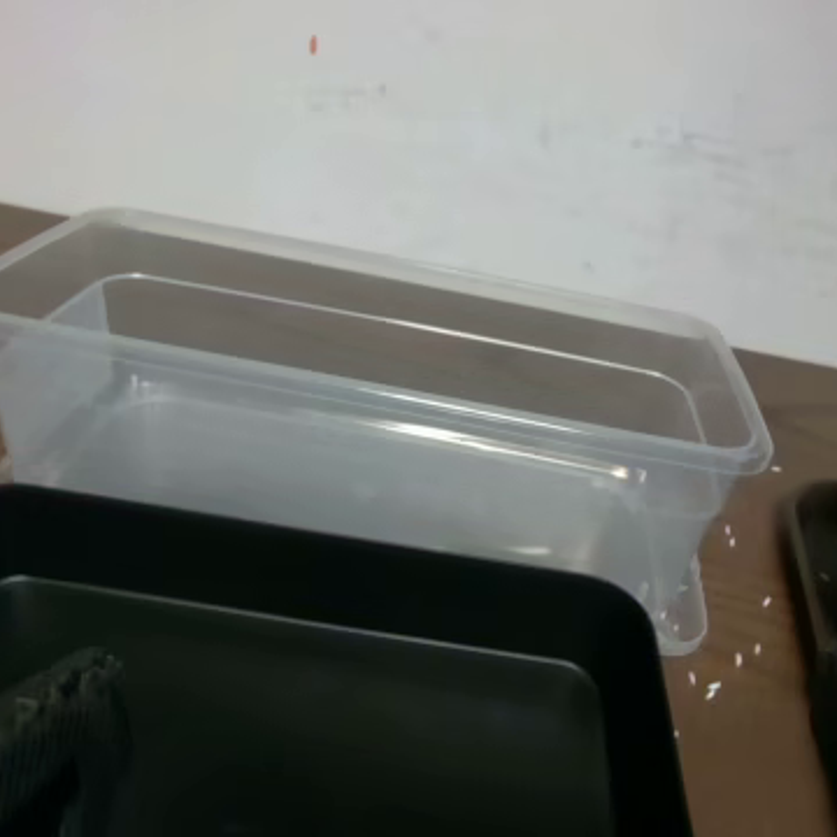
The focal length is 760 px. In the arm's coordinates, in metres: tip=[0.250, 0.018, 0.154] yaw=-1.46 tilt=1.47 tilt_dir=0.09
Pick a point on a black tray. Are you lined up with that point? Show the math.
Black tray: at (384, 689)
Going straight down, the gripper lands: below the image
Error right in the image ~ -0.001 m
Error up in the image ~ 0.125 m
Image right, in the arm's axes = (cos(yaw), sin(yaw)) = (cos(-1.46), sin(-1.46)) = (0.111, -0.994)
Image up, in the arm's axes = (-sin(yaw), cos(yaw)) = (0.994, 0.111)
Move = error right * image right + error up * image up = -0.001 * (0.111, -0.994) + 0.125 * (0.994, 0.111) = (0.124, 0.015) m
Goal = tip + move = (0.250, 0.018) + (0.124, 0.015) = (0.374, 0.033) m
Distance to move = sqrt(0.124**2 + 0.015**2) = 0.125 m
Lined up (within 0.02 m)? 0.125 >= 0.02, so no
